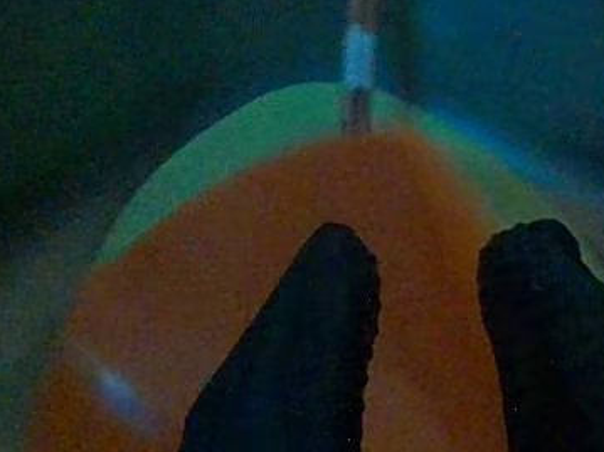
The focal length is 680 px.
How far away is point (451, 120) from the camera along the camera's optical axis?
345 mm

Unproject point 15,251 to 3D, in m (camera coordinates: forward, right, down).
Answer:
(0.292, -0.116, 0.010)

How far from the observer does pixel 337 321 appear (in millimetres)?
77

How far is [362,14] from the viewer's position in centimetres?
29.5

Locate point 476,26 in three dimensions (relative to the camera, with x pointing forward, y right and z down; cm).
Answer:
(31.7, 8.5, -9.8)

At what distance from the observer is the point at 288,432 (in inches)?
2.48

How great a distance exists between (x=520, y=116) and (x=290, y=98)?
11.8cm

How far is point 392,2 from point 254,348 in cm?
28.1

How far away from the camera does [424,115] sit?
1.143 feet

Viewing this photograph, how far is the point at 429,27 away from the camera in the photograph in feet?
1.067

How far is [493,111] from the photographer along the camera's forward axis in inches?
13.19

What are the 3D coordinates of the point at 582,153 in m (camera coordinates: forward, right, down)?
(0.325, 0.142, -0.037)

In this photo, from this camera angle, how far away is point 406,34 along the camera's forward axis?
33.2 cm

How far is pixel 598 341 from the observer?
0.066m
